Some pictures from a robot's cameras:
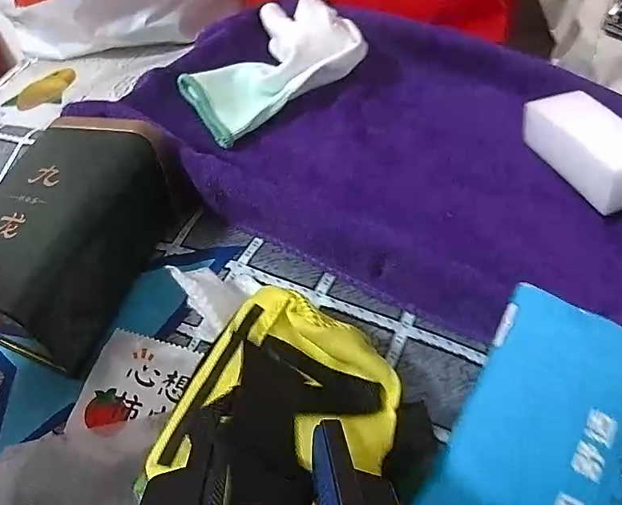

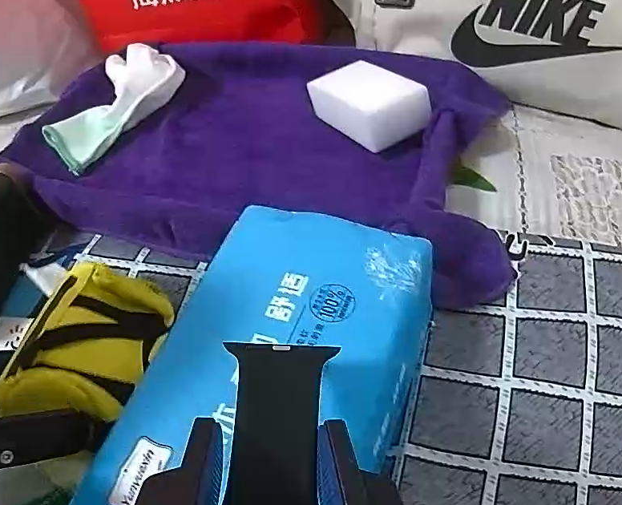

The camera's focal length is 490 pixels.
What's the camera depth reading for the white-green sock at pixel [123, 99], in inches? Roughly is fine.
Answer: 15 inches
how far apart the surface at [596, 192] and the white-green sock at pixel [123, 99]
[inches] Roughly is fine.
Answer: 14 inches
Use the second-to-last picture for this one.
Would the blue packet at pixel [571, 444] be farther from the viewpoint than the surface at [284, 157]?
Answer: no
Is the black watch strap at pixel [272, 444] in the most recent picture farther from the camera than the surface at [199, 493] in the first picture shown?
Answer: yes
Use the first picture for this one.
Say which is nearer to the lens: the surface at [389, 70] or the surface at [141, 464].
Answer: the surface at [141, 464]
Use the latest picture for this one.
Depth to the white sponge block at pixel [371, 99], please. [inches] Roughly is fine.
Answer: 12 inches
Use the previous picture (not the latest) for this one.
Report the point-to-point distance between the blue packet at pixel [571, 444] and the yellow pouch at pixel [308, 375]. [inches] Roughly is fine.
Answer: 4 inches
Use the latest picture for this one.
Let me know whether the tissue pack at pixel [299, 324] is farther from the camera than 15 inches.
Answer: no
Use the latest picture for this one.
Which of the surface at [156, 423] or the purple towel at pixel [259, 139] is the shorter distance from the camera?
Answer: the surface at [156, 423]
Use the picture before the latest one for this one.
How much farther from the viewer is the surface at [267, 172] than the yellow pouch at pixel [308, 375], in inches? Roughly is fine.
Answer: 5 inches
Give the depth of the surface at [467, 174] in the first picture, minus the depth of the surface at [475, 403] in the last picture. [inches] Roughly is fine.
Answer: 3 inches
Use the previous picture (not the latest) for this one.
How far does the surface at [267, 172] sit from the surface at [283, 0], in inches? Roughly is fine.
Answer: 8 inches
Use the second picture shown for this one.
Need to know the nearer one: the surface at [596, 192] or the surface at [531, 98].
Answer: the surface at [596, 192]
